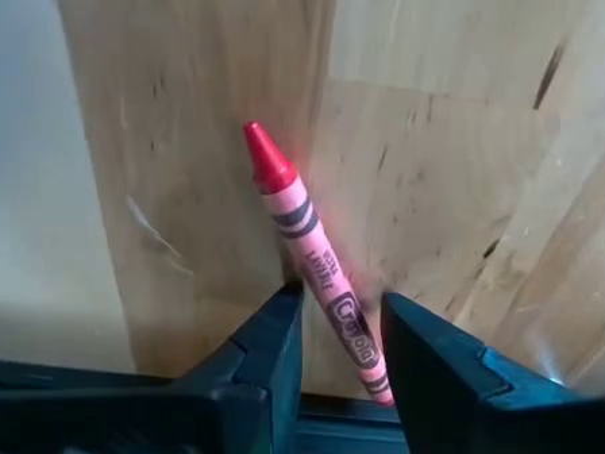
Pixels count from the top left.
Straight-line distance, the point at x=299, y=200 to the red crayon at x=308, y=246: 0.4 inches.
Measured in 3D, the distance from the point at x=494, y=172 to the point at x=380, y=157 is 0.9 inches.
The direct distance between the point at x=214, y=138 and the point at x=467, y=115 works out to 1.8 inches.
